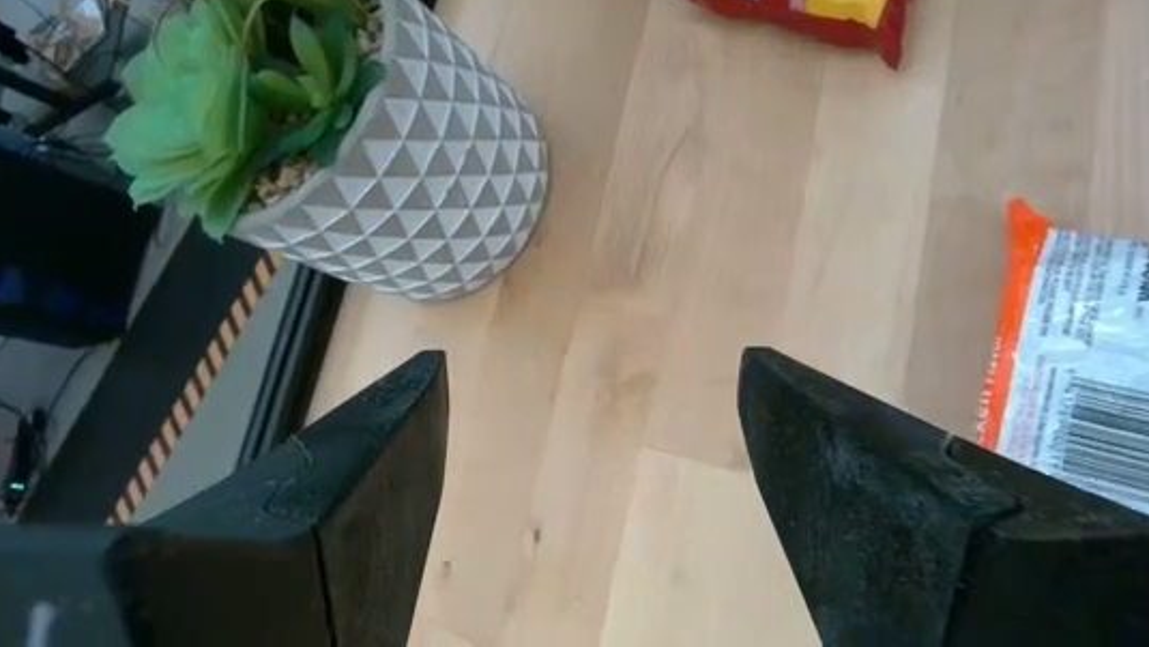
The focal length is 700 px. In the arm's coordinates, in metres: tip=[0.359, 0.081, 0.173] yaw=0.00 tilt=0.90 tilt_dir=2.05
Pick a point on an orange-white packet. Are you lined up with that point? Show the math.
Orange-white packet: at (1096, 411)
Where the gripper would land if it went straight down: (813, 492)
Offset right in the picture ≈ 0.084 m
Offset up in the picture ≈ 0.013 m
Picture right, in the arm's axes = (cos(yaw), sin(yaw)) = (cos(0.00), sin(0.00)) = (1.000, 0.000)
Picture up, in the arm's axes = (-sin(yaw), cos(yaw)) = (0.000, 1.000)
Move = offset right × picture right + offset up × picture up = 0.084 × (1.000, 0.000) + 0.013 × (0.000, 1.000) = (0.084, 0.013) m
Goal = tip + move = (0.359, 0.081) + (0.084, 0.013) = (0.443, 0.094) m
Length of the move = √(0.084² + 0.013²) = 0.085 m
Lined up (within 0.02 m)? 0.085 ≥ 0.02, so no
